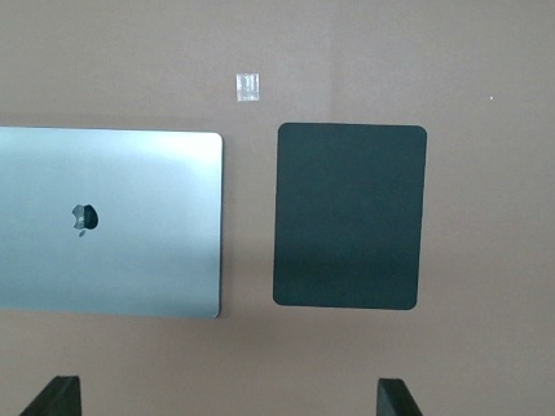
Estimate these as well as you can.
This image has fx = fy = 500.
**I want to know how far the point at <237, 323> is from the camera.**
22.8 inches

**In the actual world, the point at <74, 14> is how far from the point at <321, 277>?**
15.8 inches

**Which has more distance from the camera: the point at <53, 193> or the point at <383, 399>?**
the point at <53, 193>

